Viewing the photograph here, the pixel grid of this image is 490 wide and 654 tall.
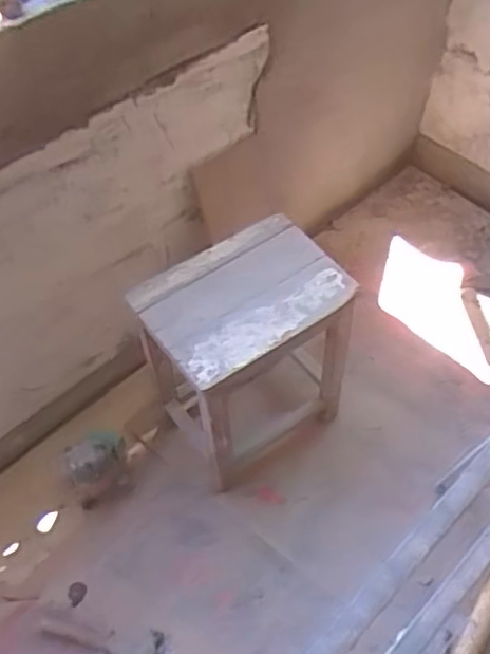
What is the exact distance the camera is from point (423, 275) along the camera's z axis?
5.268 ft

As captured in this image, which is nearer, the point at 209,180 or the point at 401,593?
the point at 401,593

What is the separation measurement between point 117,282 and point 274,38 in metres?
0.525

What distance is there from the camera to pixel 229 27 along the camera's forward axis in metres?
1.077

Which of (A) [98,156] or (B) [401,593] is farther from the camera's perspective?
(A) [98,156]

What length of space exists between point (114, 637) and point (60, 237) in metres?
0.733

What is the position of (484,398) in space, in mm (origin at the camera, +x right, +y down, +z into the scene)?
(568, 171, 1454)

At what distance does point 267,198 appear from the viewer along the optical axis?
1.526 meters

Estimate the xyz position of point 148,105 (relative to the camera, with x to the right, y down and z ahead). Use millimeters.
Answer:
(-153, -351, 1073)

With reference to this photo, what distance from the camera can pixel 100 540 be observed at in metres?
1.258

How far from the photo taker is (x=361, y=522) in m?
1.274

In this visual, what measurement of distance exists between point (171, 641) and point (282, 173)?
102.9 centimetres

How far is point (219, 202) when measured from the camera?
152.6 centimetres

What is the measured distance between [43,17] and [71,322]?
21.44 inches

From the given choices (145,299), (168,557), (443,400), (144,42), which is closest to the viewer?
(144,42)

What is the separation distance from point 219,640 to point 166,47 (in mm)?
1026

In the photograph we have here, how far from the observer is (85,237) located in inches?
45.04

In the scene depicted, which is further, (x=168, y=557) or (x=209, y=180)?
(x=209, y=180)

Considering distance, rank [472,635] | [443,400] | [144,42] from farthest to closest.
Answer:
[443,400] → [144,42] → [472,635]

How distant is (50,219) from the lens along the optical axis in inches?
42.45

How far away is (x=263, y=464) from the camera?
1.349 metres

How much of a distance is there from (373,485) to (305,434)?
18.6 centimetres

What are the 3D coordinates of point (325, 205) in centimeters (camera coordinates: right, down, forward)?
(20.9, -30.6, 164.9)
